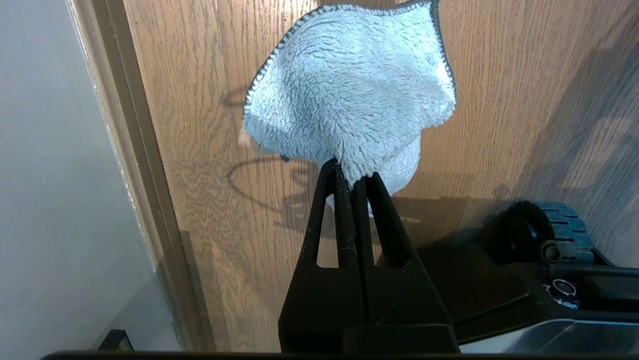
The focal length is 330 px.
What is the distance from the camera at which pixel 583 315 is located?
322mm

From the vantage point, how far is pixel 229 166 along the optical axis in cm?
51.8

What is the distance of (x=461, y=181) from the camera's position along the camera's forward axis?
52.4 centimetres

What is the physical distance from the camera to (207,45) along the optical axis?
0.42 m

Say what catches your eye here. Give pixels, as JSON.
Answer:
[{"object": "cloth", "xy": [349, 95]}]

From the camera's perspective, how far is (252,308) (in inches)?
27.59

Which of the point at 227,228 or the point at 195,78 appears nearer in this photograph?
the point at 195,78

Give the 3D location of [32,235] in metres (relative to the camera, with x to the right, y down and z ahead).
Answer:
(-0.277, 0.048, 0.310)

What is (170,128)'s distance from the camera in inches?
19.07

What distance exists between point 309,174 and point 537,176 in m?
0.37

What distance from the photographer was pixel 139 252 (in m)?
0.50

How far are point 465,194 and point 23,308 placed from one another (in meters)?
0.58

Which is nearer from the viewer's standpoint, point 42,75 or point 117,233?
point 42,75

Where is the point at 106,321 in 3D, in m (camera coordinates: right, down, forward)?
(-0.284, 0.180, 0.428)

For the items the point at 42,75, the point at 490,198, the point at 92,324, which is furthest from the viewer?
the point at 490,198

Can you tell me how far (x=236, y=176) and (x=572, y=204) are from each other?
0.56 m

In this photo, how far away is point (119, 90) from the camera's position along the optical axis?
400 mm
